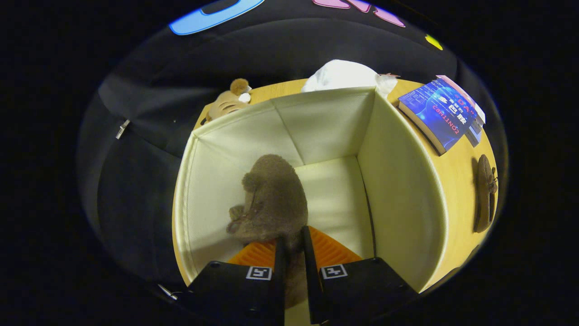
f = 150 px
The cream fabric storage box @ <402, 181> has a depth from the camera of 10.1 centimetres.
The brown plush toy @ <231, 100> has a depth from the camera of 31.8 centimetres.
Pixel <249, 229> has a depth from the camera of 10.9 centimetres.
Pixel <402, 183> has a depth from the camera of 10.1 centimetres.
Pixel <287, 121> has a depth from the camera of 13.9 centimetres.
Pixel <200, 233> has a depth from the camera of 10.5 centimetres.
